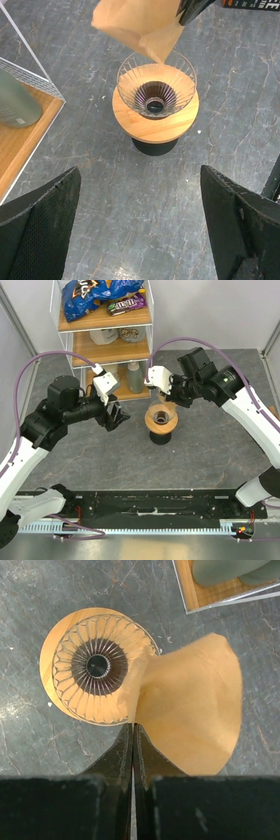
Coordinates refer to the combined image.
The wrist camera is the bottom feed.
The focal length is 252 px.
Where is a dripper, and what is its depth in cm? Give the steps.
Pixel: (91, 668)
Opposite edges: (76, 717), (122, 615)
Span in pixels = √((122 − 76)² + (717 − 615)²) = 112 px
Real span ≈ 11.7 cm
Depth = focal length × real span / span in pixels = 252 × 11.7 / 112 = 26.3 cm
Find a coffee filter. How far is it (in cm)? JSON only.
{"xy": [193, 711], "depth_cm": 16.1}
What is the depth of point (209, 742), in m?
0.165
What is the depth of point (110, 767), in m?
0.084
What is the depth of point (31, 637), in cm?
36.8
